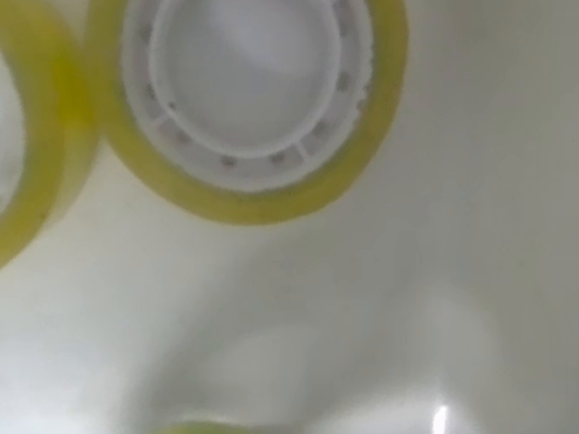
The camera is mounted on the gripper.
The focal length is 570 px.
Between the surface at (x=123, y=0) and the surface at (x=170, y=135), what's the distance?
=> 1.8cm
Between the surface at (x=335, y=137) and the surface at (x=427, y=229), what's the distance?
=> 3.2cm
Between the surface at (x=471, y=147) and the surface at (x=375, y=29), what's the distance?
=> 3.3cm
